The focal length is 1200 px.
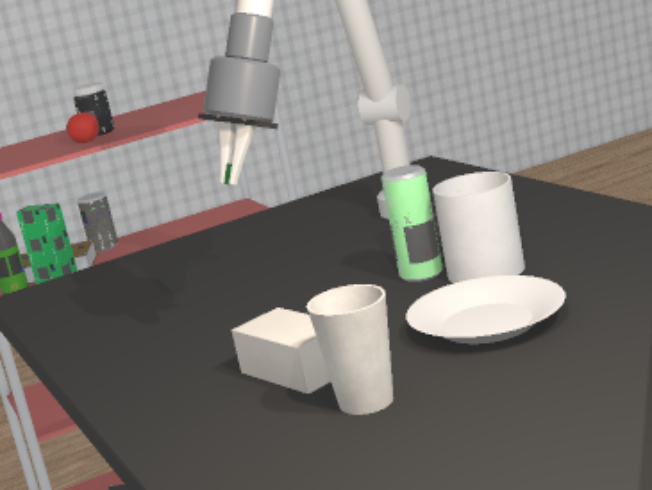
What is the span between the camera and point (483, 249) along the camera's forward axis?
1.389 metres

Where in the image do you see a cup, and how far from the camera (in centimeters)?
[354,346], 111.0 centimeters

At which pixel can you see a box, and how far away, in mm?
[281, 351], 1215 mm

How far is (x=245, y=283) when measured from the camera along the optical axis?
1575 millimetres

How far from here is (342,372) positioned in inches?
44.32

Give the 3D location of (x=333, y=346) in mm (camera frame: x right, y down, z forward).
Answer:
(7, 94, 1116)

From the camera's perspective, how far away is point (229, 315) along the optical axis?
4.820 ft

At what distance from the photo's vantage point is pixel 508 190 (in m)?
1.388

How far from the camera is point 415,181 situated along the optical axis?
141.6 cm

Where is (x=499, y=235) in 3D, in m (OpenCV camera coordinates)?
(0.198, -0.011, 1.388)

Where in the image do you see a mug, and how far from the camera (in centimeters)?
[479, 226], 138.1 centimeters

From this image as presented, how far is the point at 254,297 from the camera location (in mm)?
1514

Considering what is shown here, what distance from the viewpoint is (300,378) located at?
1.205 meters

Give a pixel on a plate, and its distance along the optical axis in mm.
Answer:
[486,308], 1323 mm

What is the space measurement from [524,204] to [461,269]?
0.295 meters

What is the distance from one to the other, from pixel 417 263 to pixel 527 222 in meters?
0.219
